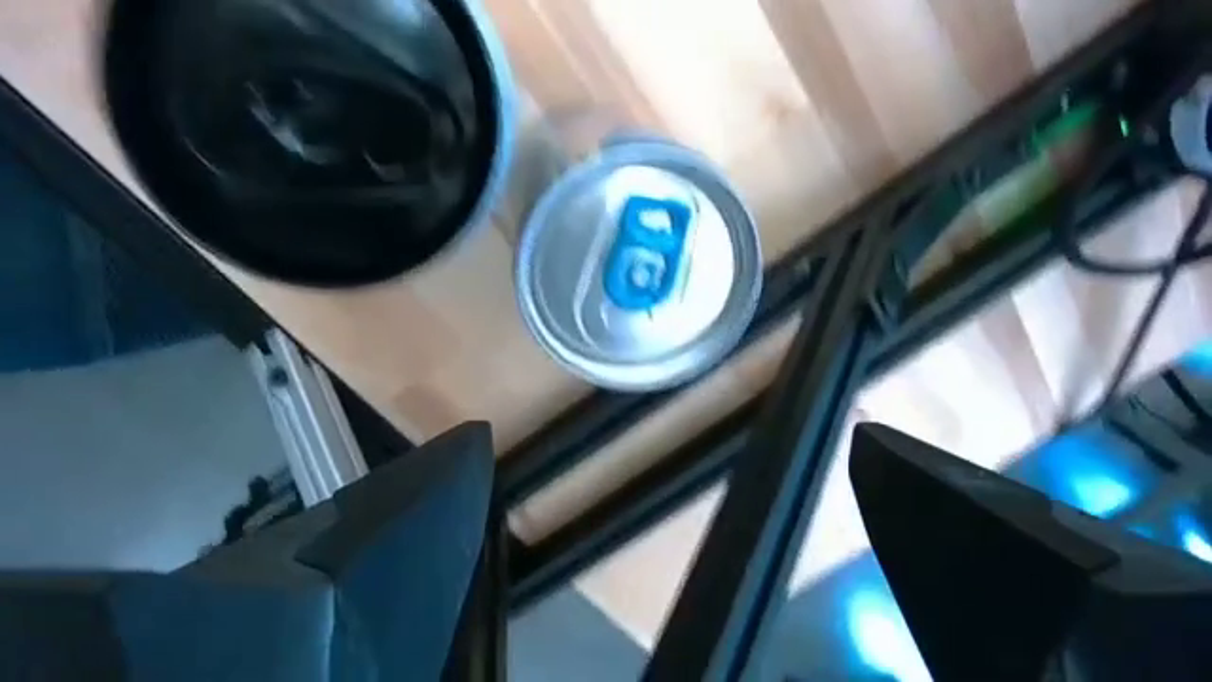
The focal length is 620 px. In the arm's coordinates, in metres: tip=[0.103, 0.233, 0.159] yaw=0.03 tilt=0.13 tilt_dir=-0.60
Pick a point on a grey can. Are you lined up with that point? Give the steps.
Grey can: pixel (637, 273)
Going straight down, the gripper lands at: (648, 371)
Offset right in the picture ≈ -0.003 m
Offset up in the picture ≈ 0.023 m
Picture right, in the arm's axes = (cos(yaw), sin(yaw)) = (cos(0.03), sin(0.03)) = (1.000, 0.030)
Picture up, in the arm's axes = (-sin(yaw), cos(yaw)) = (-0.030, 1.000)
Move = offset right * picture right + offset up * picture up = -0.003 * (1.000, 0.030) + 0.023 * (-0.030, 1.000) = (-0.004, 0.023) m
Target = tip + move = (0.103, 0.233) + (-0.004, 0.023) = (0.099, 0.256) m
Distance to move = sqrt((-0.004)^2 + 0.023^2) = 0.023 m
Lined up (within 0.02 m)? 0.023 >= 0.02, so no
